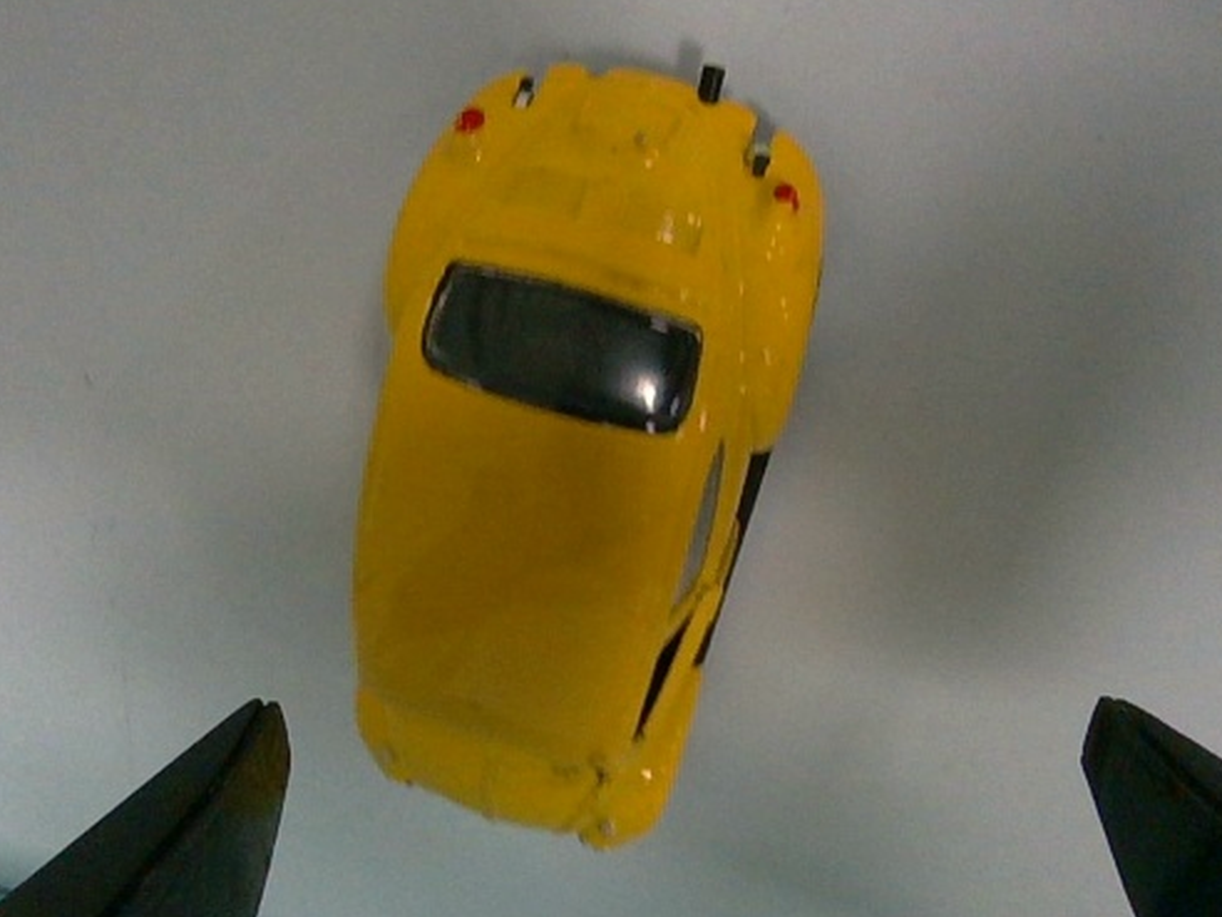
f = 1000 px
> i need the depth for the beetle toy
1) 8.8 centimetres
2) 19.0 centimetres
1)
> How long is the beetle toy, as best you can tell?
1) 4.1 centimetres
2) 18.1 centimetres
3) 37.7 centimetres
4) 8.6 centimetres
4)
